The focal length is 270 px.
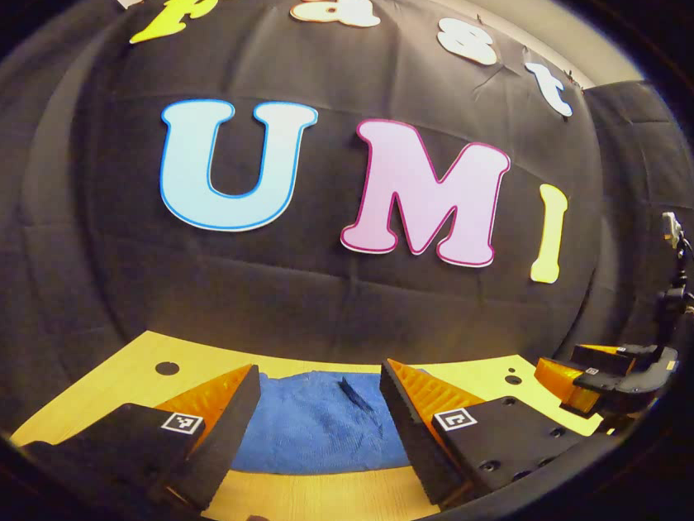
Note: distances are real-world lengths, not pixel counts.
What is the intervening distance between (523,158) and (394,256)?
476 mm

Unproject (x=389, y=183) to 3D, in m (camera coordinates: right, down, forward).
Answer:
(0.090, -0.177, 0.514)

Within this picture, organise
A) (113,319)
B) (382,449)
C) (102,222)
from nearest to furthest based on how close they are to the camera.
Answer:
(382,449) → (102,222) → (113,319)

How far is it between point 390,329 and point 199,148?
62.5 centimetres

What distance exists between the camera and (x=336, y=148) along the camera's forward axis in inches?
19.40

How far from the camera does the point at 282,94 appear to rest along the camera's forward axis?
1.460ft

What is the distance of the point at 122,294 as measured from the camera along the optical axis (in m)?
0.51

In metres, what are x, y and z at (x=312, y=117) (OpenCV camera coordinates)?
(-0.062, -0.334, 0.470)

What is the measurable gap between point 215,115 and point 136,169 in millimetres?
234

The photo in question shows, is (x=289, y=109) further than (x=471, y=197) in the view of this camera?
No

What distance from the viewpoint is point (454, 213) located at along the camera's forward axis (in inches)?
21.29

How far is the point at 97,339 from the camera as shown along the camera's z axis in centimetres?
49.7

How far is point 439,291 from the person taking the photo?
0.58m

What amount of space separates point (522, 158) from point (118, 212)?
1036mm

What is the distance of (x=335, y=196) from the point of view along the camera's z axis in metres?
0.51

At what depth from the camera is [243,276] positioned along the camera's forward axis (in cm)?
52.9

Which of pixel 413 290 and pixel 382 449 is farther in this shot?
pixel 413 290

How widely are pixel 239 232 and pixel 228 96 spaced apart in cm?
35.1

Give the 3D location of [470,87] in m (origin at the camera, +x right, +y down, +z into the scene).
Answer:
(0.343, -0.499, 0.488)

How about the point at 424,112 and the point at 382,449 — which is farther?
the point at 424,112

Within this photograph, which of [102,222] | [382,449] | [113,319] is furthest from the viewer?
[113,319]

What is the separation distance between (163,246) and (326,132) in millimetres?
456

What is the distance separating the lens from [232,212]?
0.49m
